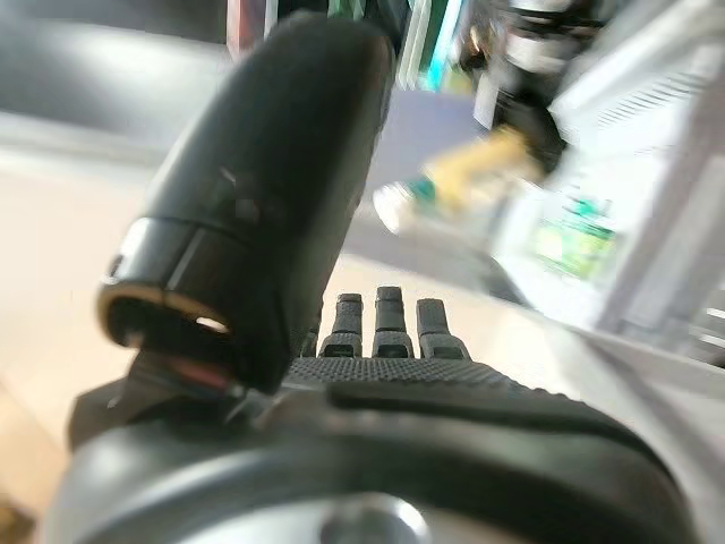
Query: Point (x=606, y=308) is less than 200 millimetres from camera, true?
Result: No
